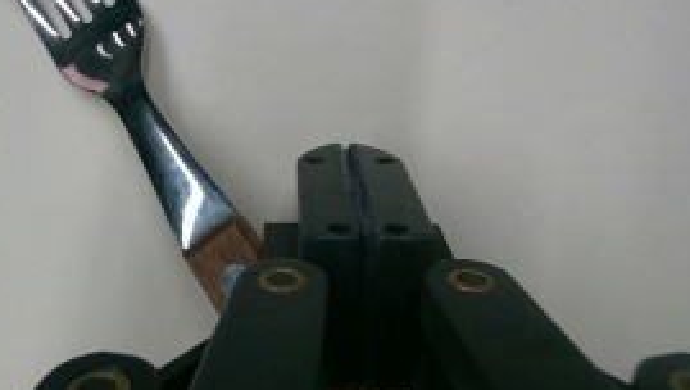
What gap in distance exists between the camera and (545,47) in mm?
114

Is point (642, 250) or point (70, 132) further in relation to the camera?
point (70, 132)

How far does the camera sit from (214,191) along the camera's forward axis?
0.114 m

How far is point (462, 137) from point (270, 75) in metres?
0.043

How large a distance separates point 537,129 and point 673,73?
0.027 metres

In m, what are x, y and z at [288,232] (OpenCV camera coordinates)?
(-0.010, 0.006, 0.092)

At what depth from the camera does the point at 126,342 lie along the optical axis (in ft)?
0.368

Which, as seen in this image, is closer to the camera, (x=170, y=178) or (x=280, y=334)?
(x=280, y=334)

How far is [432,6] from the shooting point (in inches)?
4.70

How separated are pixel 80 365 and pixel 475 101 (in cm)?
8.6

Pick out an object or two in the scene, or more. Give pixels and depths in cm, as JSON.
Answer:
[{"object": "fork", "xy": [101, 34], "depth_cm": 12.8}]

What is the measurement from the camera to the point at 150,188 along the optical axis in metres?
0.119

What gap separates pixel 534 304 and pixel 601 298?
0.038 meters

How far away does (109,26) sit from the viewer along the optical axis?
0.421ft

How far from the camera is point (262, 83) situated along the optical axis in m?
0.121

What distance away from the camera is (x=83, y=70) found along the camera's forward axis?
0.415 feet

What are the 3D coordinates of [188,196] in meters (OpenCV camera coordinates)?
(-0.032, 0.000, 0.114)

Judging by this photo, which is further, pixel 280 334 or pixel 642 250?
pixel 642 250
